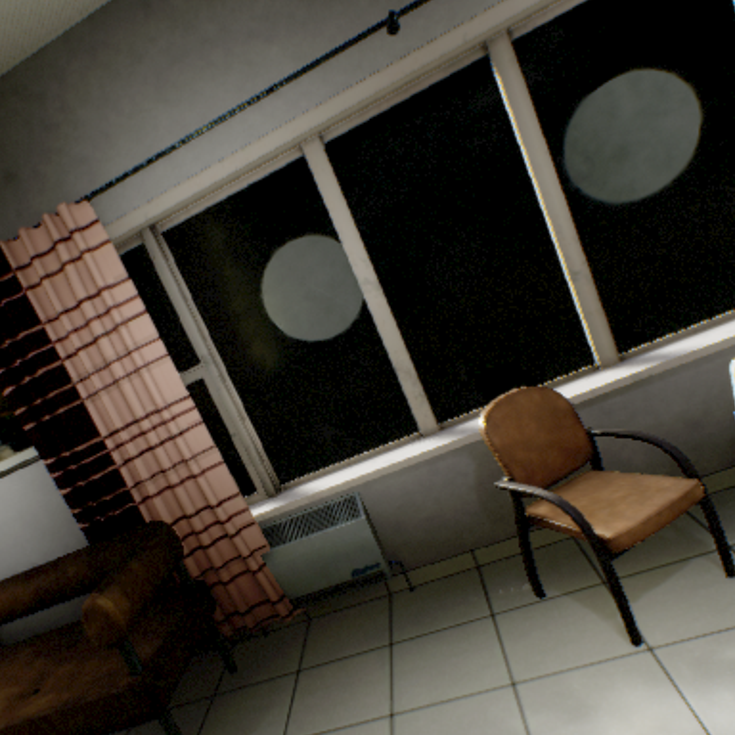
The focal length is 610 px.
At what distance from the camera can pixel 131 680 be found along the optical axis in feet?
7.55

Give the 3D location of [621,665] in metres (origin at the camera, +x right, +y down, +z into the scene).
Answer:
(0.91, 1.10, 2.29)

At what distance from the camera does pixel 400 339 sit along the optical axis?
10.9ft

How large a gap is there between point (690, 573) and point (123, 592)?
2.36 m

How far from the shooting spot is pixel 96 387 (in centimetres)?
306

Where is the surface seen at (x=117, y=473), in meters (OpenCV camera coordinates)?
(-1.39, 0.59, 3.18)

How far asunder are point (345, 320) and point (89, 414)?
4.82ft

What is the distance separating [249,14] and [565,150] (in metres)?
1.59

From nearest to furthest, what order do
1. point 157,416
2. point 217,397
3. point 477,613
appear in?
1. point 477,613
2. point 157,416
3. point 217,397

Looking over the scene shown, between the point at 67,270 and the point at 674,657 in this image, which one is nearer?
the point at 674,657

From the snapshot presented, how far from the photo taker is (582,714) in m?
2.11

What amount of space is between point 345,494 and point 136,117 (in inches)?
86.0

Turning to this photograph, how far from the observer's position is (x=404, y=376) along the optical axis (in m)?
3.34

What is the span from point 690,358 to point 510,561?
4.16 ft

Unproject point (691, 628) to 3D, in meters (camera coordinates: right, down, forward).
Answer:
(1.17, 0.98, 2.36)

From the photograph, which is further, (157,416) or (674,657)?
(157,416)

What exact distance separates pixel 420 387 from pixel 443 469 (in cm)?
45

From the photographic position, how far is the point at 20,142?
307 cm

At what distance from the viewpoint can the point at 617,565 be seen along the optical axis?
291cm

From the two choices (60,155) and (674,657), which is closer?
(674,657)

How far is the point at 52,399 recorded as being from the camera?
308 cm

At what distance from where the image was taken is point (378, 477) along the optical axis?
3288 millimetres

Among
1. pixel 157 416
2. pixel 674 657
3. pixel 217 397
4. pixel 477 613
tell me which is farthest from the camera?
pixel 217 397
